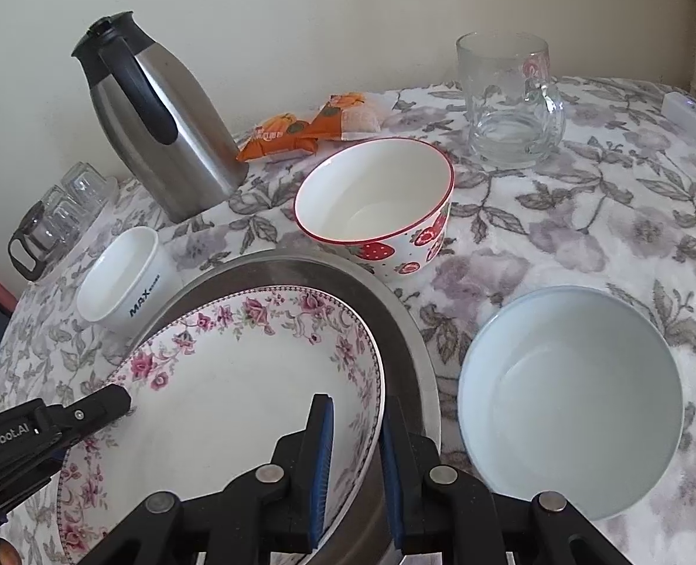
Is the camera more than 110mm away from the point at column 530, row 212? Yes
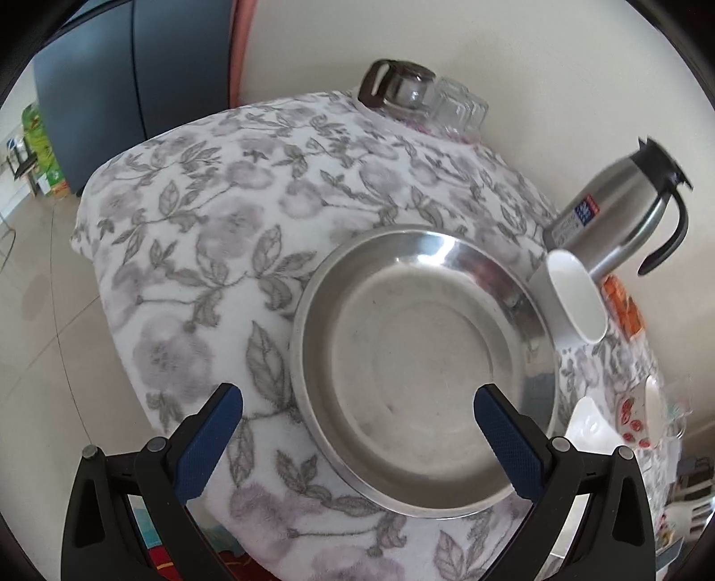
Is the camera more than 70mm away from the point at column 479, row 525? Yes
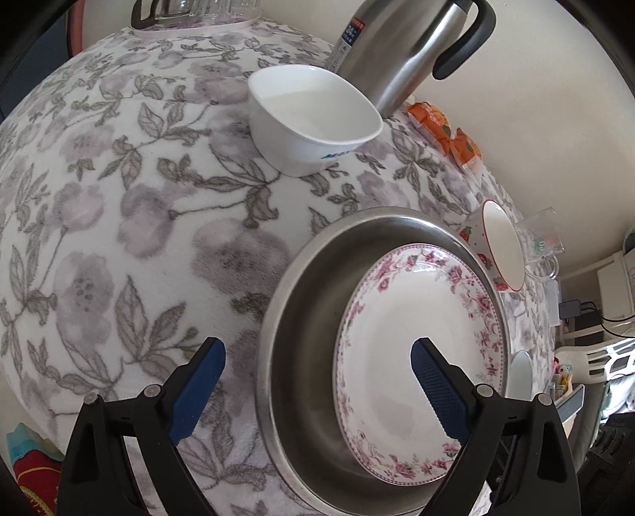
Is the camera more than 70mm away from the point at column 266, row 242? Yes
